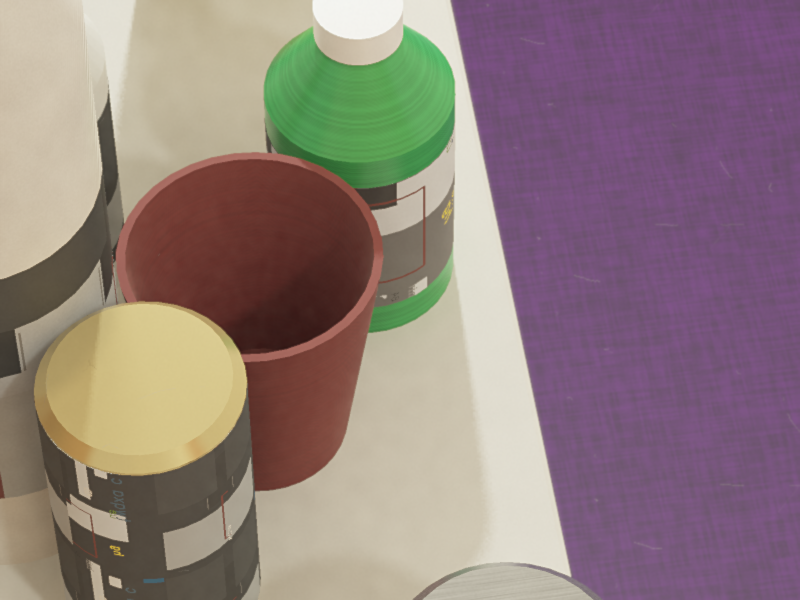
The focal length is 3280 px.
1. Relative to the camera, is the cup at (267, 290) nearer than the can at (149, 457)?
no
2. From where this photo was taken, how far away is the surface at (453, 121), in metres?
1.123 metres
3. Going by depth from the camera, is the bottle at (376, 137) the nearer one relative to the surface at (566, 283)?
yes
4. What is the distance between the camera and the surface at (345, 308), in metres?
1.126 metres
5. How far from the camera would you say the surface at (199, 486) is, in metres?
1.012 metres
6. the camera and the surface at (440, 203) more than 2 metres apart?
no
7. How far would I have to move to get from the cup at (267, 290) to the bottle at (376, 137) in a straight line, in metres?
0.080 metres
